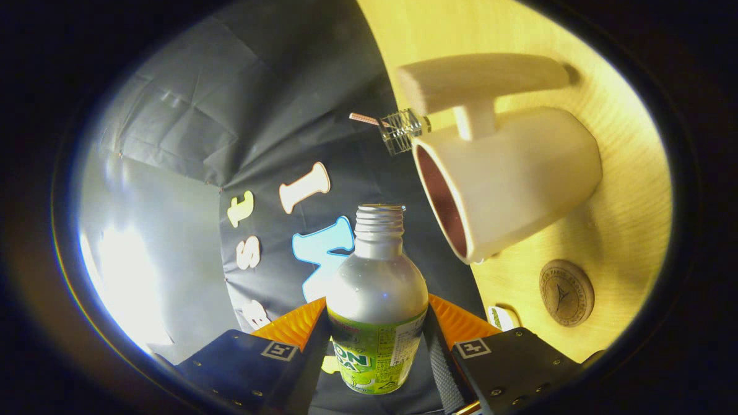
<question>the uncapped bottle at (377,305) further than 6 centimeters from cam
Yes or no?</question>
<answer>yes</answer>
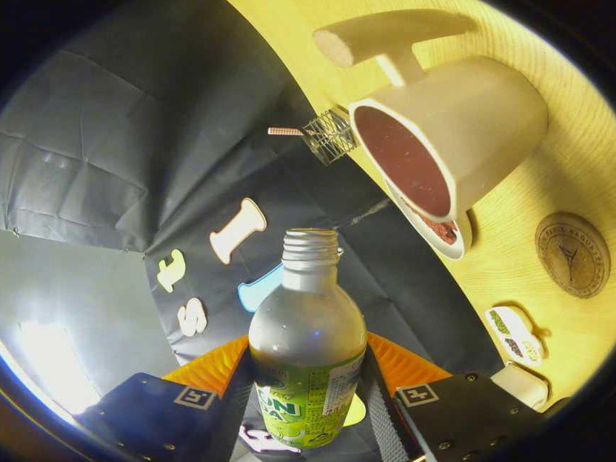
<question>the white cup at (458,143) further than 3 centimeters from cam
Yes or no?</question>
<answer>yes</answer>
